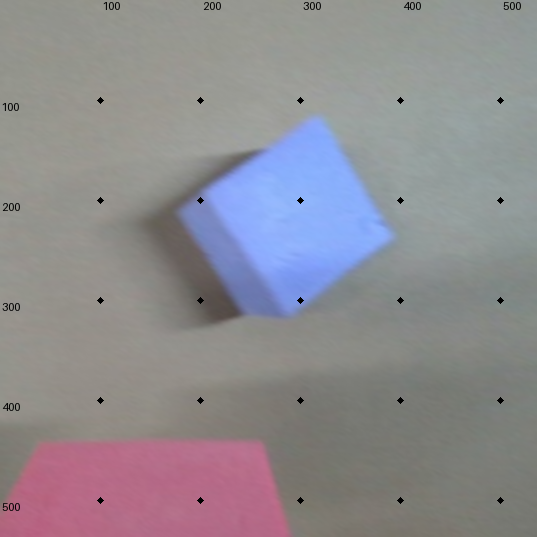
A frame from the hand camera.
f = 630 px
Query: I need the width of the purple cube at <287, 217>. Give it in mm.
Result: 80 mm
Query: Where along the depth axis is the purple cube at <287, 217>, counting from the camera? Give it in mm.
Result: 259 mm
